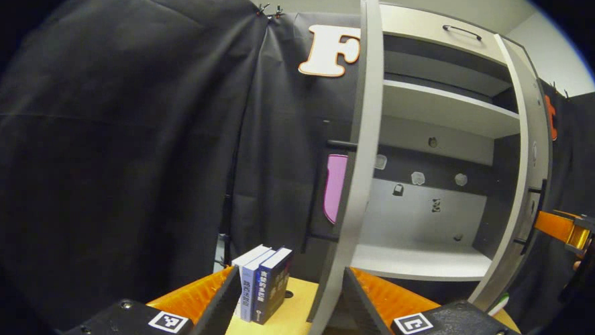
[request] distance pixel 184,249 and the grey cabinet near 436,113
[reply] The distance is about 897 millimeters.
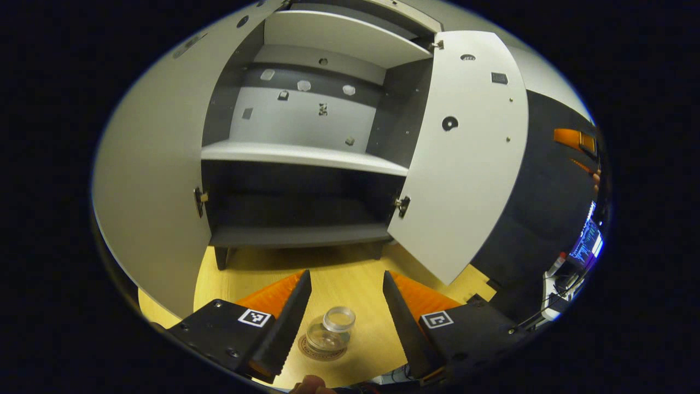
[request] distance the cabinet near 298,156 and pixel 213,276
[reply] The distance is about 379 millimeters.
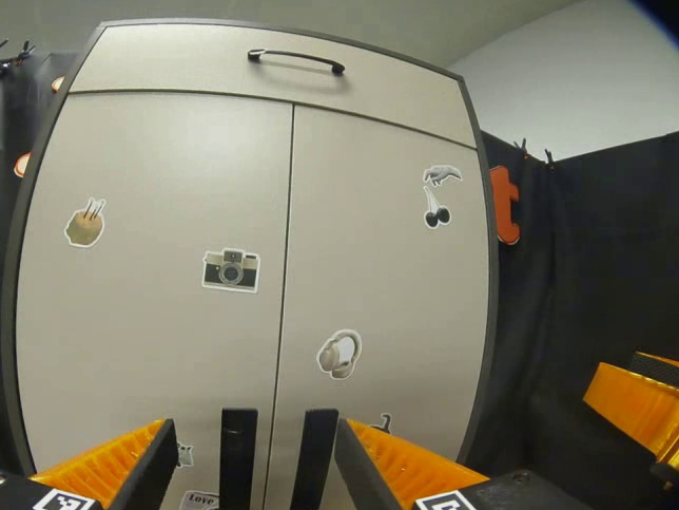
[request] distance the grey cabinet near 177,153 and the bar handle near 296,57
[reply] The distance is about 201 millimeters.
